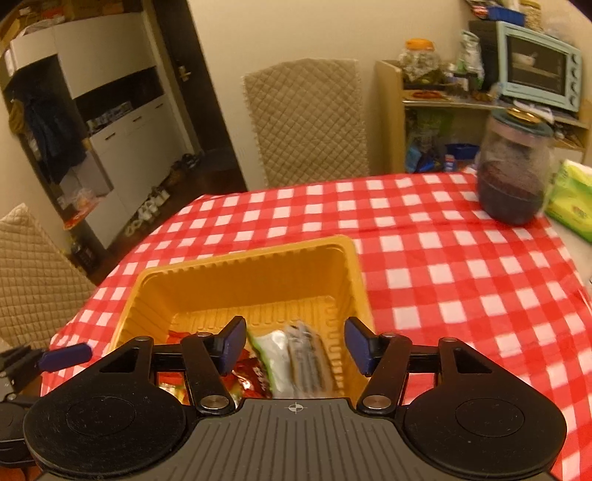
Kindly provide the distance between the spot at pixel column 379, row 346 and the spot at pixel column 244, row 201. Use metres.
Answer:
0.467 m.
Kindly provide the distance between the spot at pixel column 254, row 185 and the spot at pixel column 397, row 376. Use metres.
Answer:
1.463 m.
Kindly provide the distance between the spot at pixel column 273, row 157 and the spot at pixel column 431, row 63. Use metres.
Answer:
0.733 m.
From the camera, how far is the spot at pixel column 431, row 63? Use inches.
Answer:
28.9 in.
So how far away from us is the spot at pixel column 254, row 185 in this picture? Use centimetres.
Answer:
144.9 cm.
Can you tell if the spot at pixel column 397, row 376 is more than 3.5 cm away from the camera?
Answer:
Yep.
